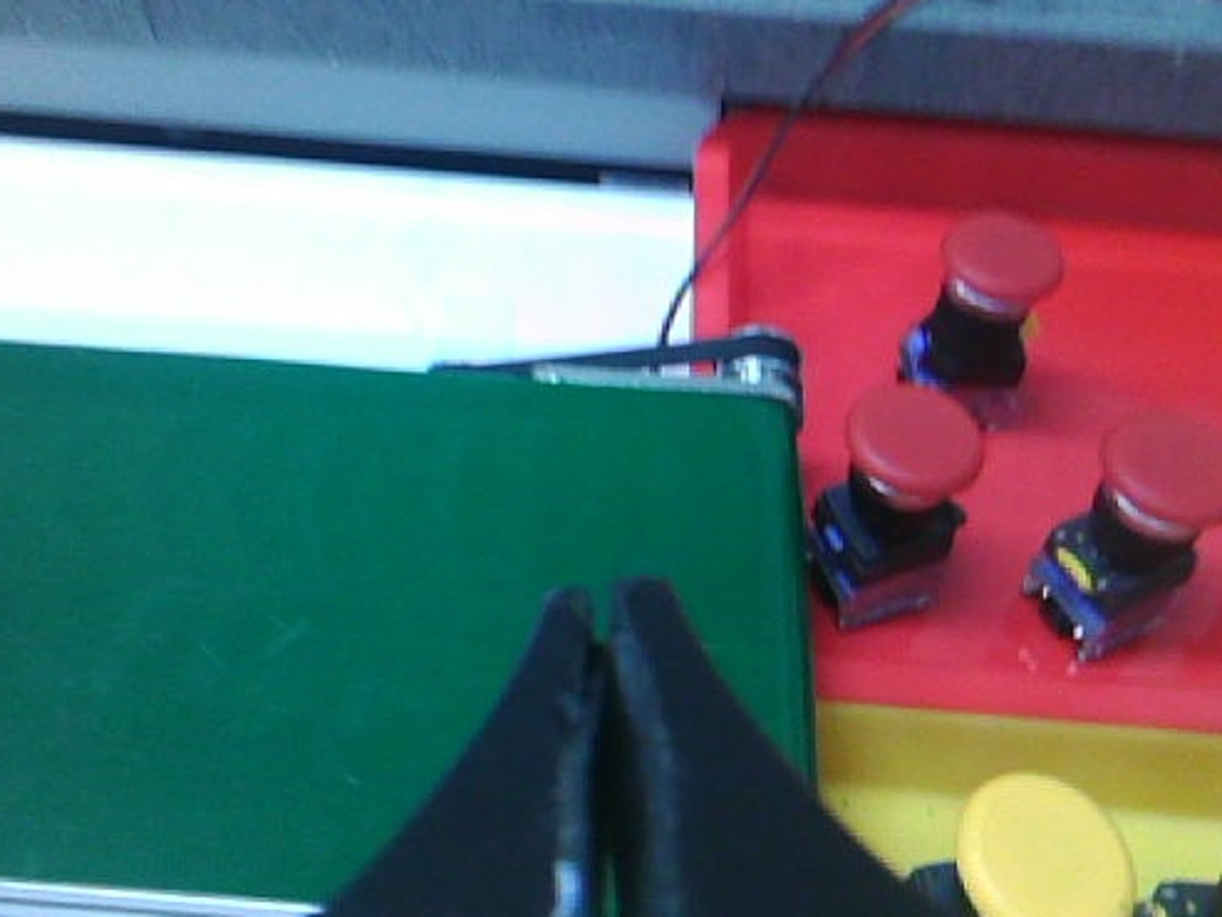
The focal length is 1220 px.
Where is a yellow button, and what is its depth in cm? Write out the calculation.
Position in the image: (1039, 853)
Opposite edges: (958, 866), (1131, 866)
Size in pixels = 1131 - 958 = 173 px
Real size ~ 3.8 cm
Distance from the camera = focal length * real size / size in pixels = 1220 * 3.8 / 173 = 26.8 cm
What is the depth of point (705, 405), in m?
0.359
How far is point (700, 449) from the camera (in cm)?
35.0
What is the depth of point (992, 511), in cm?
42.2
